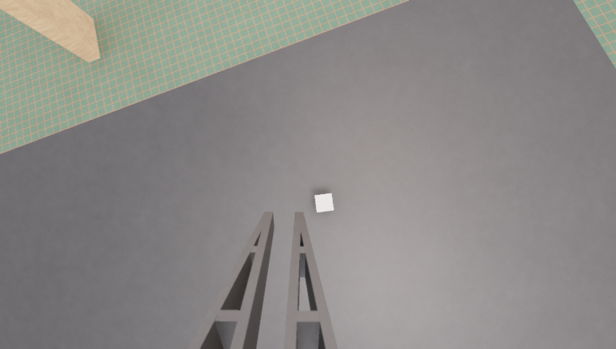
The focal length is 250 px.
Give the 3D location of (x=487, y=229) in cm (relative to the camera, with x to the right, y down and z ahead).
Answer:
(27.6, 8.4, 37.8)

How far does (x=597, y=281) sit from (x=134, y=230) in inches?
29.00

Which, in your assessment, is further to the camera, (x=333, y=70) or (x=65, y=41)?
(x=65, y=41)

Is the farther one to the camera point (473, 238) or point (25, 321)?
point (25, 321)

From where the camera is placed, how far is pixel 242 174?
436mm

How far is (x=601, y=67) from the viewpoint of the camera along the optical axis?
39.5 cm

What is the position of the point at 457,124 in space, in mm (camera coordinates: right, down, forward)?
(248, -83, 407)

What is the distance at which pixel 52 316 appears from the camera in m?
0.437

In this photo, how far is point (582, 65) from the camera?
399 millimetres

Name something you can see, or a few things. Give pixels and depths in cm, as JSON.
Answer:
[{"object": "cube", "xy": [324, 203], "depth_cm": 38.6}]

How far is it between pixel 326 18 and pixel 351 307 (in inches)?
61.45

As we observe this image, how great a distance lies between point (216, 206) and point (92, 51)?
1.841 m

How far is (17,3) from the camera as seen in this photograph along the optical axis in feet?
3.885

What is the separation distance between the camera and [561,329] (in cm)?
34.7

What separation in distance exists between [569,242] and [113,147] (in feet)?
2.576

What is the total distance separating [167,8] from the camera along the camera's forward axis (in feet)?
5.254

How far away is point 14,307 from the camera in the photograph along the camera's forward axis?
1.469 ft

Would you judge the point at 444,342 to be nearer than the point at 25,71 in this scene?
Yes
